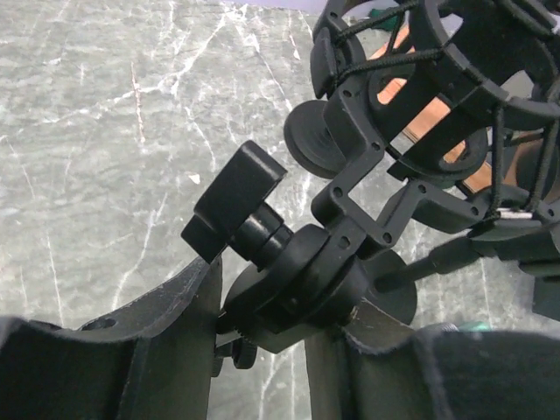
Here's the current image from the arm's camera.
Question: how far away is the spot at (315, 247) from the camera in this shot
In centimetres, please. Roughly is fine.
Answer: Depth: 11 cm.

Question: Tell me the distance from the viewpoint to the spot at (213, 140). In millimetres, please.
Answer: 421 mm, roughly.

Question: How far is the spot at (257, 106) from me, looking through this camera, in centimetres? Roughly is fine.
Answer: Maybe 46 cm.

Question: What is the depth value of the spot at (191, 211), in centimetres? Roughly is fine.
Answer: It's roughly 38 cm from the lens.

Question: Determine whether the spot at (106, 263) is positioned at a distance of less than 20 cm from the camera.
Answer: no

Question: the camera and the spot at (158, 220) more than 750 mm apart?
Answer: no

